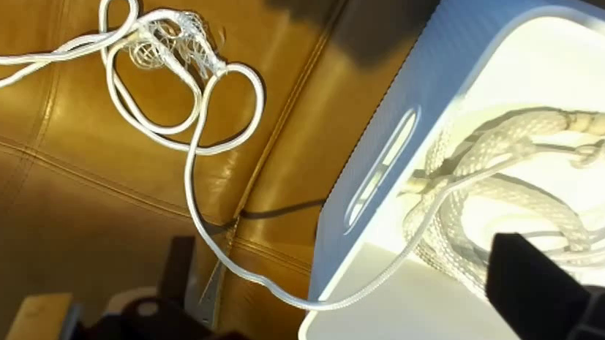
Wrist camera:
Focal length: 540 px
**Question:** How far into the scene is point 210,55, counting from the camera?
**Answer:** 45.4cm

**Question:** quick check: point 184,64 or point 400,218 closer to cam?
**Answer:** point 184,64

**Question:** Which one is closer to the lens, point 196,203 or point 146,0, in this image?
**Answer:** point 146,0

